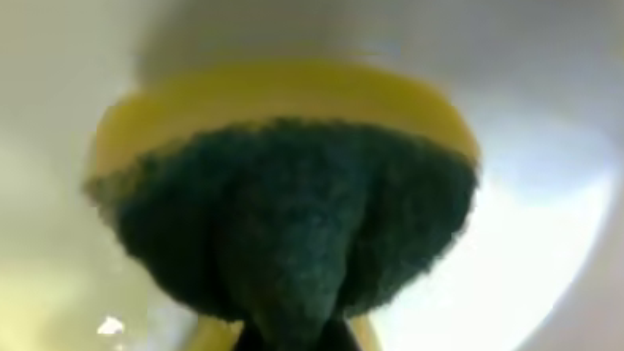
**Question:** Would you say the surface at (24, 234) or the surface at (423, 332) is farther from the camera? Answer in JSON.
**Answer:** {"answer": "surface at (423, 332)"}

**Question:** Would you say the surface at (615, 15) or the sponge at (284, 209) is farther from the camera? Answer in JSON.
**Answer:** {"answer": "surface at (615, 15)"}

**Question:** Would you say the surface at (575, 30) or the surface at (290, 291) is farther from the camera? Answer in JSON.
**Answer:** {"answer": "surface at (575, 30)"}

**Question:** Let me know the depth of the surface at (173, 249). [inches] Answer in JSON.
**Answer:** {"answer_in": 3.2}

**Question:** From the camera, how far is the surface at (246, 312) (inches)? Answer in JSON.
**Answer:** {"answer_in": 3.2}

**Question:** So how far is the sponge at (284, 209) from the surface at (575, 30) (inches)? Answer in JSON.
**Answer:** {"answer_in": 3.1}

**Question:** Q: distance between the surface at (173, 249) and the surface at (423, 332) (inches)? Answer in JSON.
**Answer:** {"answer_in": 3.2}

